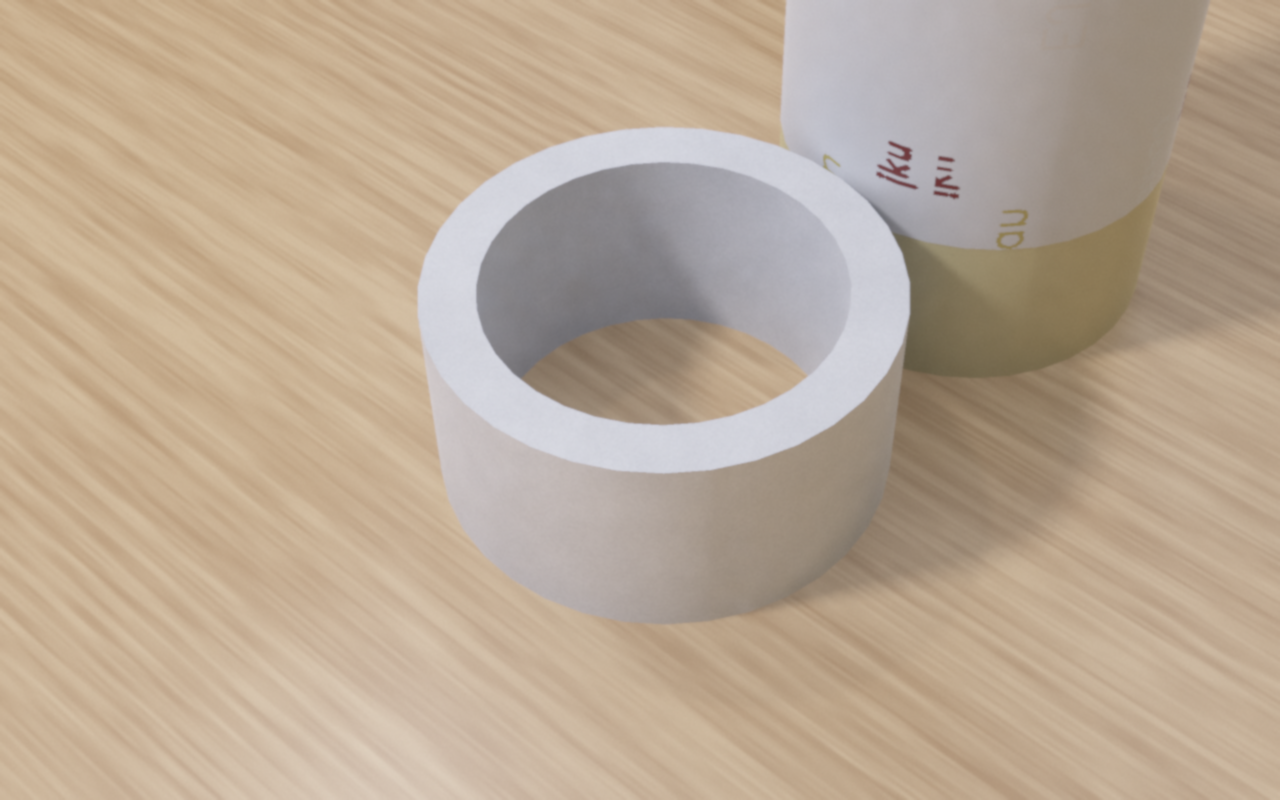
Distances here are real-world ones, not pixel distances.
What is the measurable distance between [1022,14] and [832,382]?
0.078 m

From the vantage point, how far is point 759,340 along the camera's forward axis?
0.423 metres

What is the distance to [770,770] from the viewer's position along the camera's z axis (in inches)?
13.65

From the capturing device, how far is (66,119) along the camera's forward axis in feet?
1.583

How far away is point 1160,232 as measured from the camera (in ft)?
1.462

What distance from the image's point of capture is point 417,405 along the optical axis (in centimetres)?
41.2

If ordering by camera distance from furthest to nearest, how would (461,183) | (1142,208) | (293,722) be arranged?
(461,183) > (1142,208) > (293,722)

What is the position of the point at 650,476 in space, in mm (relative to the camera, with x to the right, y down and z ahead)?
(2, 14, 335)

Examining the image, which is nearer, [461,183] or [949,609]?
[949,609]

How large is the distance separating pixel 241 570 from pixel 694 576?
0.097 m

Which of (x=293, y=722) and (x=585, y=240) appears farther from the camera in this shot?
(x=585, y=240)

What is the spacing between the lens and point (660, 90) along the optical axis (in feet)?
1.596

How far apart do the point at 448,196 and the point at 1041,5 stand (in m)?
0.174

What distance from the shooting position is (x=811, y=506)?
1.169 feet

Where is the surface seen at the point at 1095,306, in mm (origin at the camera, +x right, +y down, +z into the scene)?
(103, -21, 409)

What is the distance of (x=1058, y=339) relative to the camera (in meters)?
0.410

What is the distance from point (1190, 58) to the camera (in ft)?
1.225

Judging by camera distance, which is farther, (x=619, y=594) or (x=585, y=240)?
(x=585, y=240)

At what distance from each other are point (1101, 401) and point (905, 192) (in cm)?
7.1

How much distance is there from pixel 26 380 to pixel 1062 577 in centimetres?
23.6

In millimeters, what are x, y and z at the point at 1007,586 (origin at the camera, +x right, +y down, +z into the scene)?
(76, 38, 375)

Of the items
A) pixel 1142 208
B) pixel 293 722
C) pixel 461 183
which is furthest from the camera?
pixel 461 183

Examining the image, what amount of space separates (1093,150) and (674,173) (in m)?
0.089
